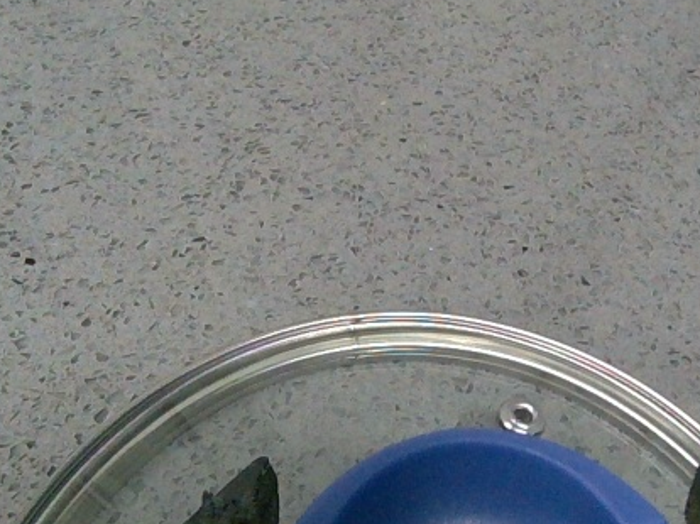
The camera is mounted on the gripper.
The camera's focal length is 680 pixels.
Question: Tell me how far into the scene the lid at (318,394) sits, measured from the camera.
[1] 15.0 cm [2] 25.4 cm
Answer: [1] 15.0 cm

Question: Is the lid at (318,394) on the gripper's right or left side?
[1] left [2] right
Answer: [1] left

